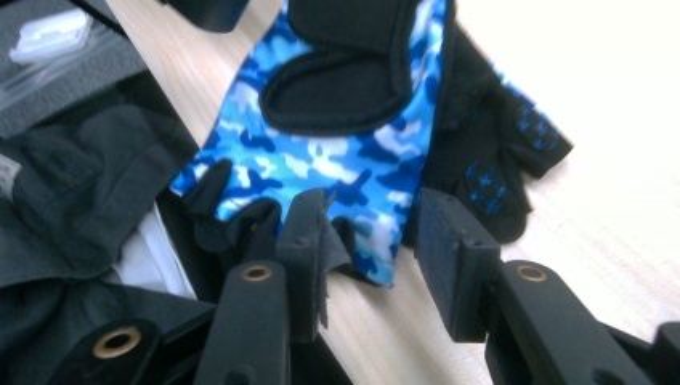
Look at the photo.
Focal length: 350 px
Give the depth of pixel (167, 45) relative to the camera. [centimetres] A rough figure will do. 18 centimetres.
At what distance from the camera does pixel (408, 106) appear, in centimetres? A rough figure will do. 11 centimetres.
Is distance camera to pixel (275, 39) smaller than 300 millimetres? Yes.
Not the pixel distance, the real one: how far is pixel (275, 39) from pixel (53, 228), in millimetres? 201 millimetres.
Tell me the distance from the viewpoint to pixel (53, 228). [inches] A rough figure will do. 9 inches.
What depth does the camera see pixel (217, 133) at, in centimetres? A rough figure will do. 13 centimetres.
